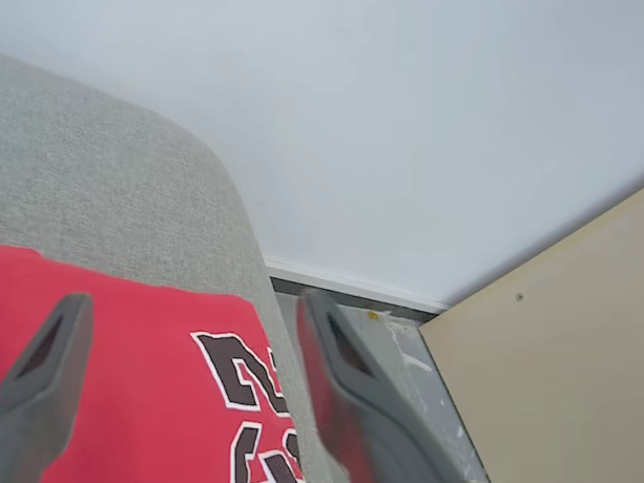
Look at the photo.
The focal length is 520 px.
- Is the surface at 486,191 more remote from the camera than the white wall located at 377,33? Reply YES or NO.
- YES.
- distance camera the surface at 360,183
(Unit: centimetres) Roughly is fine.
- Approx. 73 cm.
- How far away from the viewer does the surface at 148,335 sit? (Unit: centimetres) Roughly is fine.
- Approx. 21 cm.
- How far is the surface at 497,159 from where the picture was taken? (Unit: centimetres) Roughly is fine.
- Approx. 78 cm.
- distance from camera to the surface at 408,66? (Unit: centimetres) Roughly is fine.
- Approx. 60 cm.
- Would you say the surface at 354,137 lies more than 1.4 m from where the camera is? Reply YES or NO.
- NO.
